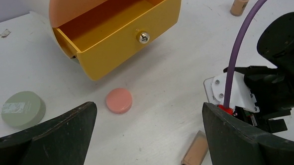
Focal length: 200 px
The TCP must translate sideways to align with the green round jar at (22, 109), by 26.4 cm to the left.
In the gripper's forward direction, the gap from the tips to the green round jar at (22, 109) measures 12.6 cm.
